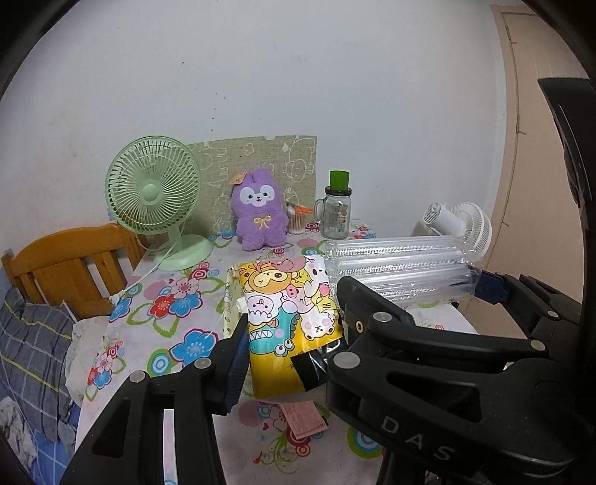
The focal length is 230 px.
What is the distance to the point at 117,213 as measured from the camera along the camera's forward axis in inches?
14.32

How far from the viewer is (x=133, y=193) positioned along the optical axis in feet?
1.146

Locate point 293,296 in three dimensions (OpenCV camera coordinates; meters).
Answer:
(-0.003, 0.017, 0.112)

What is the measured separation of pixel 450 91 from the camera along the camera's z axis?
0.589 m

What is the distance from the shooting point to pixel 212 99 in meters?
0.475

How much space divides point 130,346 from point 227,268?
285mm

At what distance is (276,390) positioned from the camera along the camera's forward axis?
0.088m

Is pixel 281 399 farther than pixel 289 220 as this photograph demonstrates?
No

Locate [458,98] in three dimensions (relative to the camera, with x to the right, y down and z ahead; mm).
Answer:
(672, -689, 609)

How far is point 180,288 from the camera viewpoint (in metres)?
0.446

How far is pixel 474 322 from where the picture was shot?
3.590ft

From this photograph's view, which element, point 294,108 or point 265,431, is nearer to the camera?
point 265,431

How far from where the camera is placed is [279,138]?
1.929ft

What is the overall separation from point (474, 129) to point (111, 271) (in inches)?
62.96

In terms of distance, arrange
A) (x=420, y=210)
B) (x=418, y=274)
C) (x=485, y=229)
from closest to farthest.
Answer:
(x=418, y=274)
(x=485, y=229)
(x=420, y=210)

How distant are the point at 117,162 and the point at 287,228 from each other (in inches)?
19.48

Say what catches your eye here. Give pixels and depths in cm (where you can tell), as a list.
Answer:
- yellow cartoon pouch [287,317]: 10.4 cm
- clear air-cushion roll [399,269]
- glass jar [336,209]
- green fan [153,194]: 36.4 cm
- purple plush rabbit [259,209]: 56.4 cm
- flowered worktop [175,299]: 41.8 cm

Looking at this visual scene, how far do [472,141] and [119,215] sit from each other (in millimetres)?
1316
